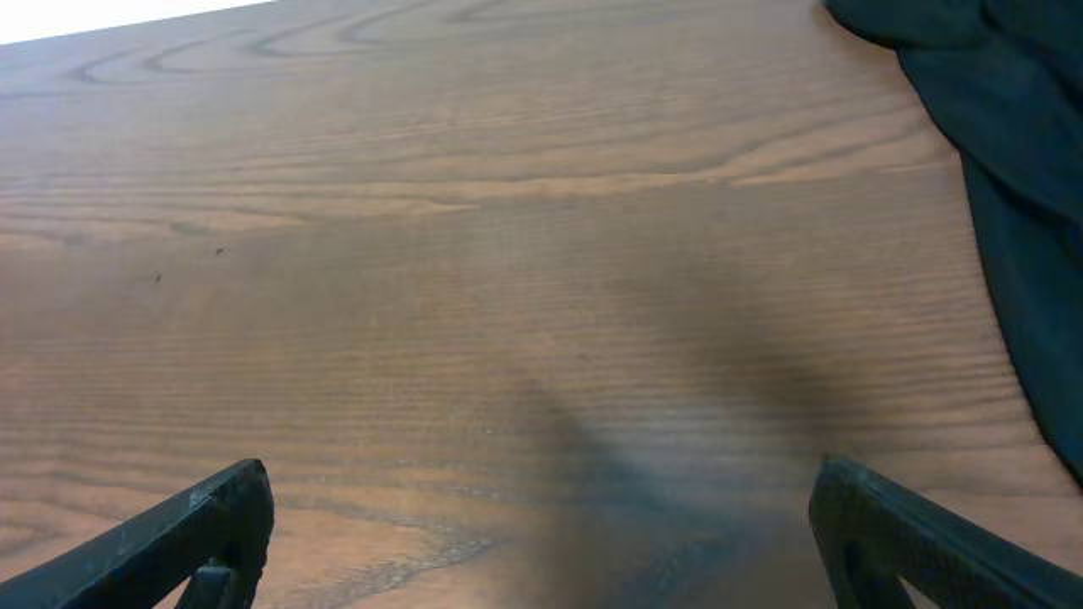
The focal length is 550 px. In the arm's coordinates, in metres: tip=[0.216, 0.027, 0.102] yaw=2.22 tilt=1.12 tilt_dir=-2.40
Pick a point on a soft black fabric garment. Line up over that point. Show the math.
Soft black fabric garment: at (990, 53)
Where the gripper would land: below the picture
Error right in the picture ~ 0.233 m
Error up in the picture ~ 0.262 m
Picture right, in the arm's axes = (cos(yaw), sin(yaw)) = (cos(2.22), sin(2.22)) = (-0.605, 0.797)
Picture up, in the arm's axes = (-sin(yaw), cos(yaw)) = (-0.797, -0.605)
Move = error right * picture right + error up * picture up = 0.233 * (-0.605, 0.797) + 0.262 * (-0.797, -0.605) = (-0.350, 0.027) m
Target = tip + move = (0.216, 0.027) + (-0.350, 0.027) = (-0.134, 0.054) m
Length of the move = sqrt((-0.350)**2 + 0.027**2) = 0.351 m
Lined up to begin with (within 0.02 m)? 0.351 >= 0.02, so no
